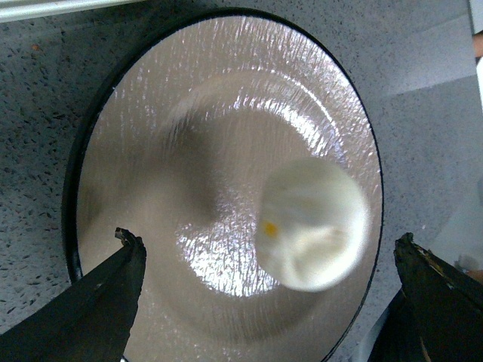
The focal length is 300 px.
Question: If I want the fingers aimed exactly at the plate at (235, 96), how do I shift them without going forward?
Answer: left by 0.012 m / up by 0.026 m

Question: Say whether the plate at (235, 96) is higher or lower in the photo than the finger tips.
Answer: higher

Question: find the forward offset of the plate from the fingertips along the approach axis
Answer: 0.104 m

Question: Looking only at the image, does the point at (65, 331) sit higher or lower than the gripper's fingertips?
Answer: lower

